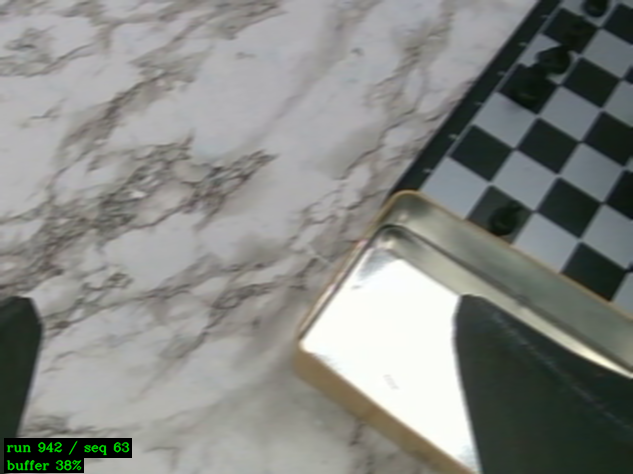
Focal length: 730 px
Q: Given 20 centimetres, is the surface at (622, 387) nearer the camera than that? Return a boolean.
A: True
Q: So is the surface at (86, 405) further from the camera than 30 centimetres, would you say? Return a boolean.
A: True
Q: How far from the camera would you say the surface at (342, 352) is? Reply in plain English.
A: The surface at (342, 352) appears at a camera distance of 42.2 centimetres.
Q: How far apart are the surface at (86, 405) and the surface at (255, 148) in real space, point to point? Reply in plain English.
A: The Euclidean distance from the surface at (86, 405) to the surface at (255, 148) measures 19.1 centimetres.
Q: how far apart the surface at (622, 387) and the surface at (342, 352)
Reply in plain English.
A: Measured in 3D, the distance from the surface at (622, 387) to the surface at (342, 352) is 32.8 centimetres.
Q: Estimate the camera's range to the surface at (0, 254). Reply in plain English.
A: The distance between the lens and the surface at (0, 254) is 43.2 centimetres.
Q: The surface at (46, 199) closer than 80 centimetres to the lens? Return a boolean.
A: True
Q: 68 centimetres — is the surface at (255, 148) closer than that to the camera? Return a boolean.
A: True
